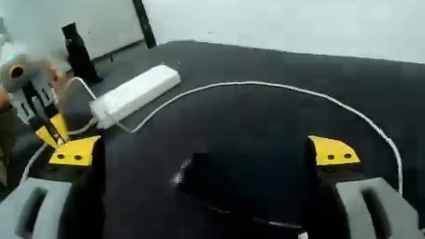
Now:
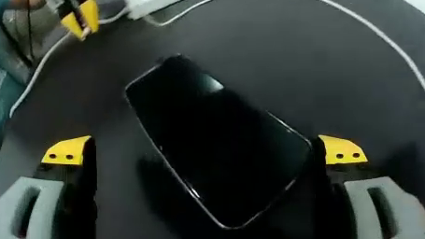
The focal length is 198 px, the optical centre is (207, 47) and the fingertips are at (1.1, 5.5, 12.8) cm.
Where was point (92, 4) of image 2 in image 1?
[60, 117]
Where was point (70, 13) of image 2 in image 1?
[42, 126]
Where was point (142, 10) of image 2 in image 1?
[111, 120]
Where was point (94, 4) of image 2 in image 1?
[62, 117]
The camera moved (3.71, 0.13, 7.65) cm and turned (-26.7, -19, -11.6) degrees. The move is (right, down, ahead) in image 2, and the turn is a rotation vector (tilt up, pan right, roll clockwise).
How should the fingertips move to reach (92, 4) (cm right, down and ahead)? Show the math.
In image 1: (60, 117)
Lens distortion: too large to triangulate
Depth ≈ 23.4 cm
Right of the camera ≈ -15.9 cm
Down from the camera ≈ -6.0 cm
Offset = (right, down, depth) - fingertips = (-15.9, -6.0, 23.4) - (1.1, 5.5, 12.8) = (-17.0, -11.5, 10.6) cm
If I closed now, would that point be between the fingertips? no
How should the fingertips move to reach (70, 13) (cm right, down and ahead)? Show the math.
In image 1: (42, 126)
Lens distortion: too large to triangulate
Depth ≈ 22.5 cm
Right of the camera ≈ -19.1 cm
Down from the camera ≈ -4.8 cm
Offset = (right, down, depth) - fingertips = (-19.1, -4.8, 22.5) - (1.1, 5.5, 12.8) = (-20.2, -10.3, 9.7) cm
If I closed now, would that point be between the fingertips? no
